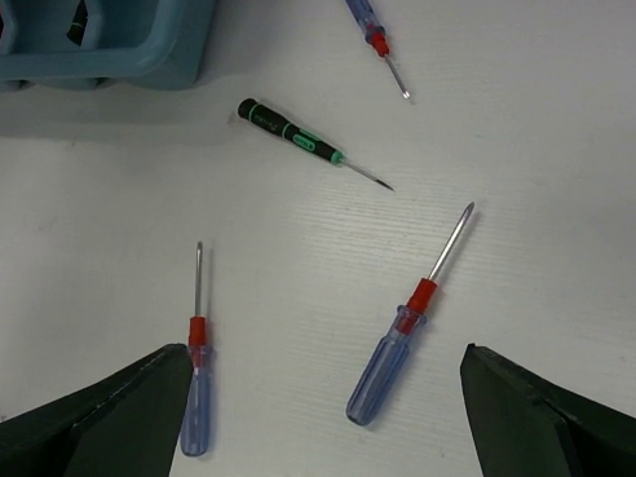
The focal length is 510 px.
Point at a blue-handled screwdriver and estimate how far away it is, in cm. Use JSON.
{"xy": [199, 403], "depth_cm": 37.7}
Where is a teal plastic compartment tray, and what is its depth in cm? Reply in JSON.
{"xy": [129, 9], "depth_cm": 45.4}
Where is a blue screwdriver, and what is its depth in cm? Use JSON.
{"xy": [366, 22], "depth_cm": 37.2}
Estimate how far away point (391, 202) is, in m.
0.352
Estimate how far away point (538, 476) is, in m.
0.093
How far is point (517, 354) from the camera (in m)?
0.303
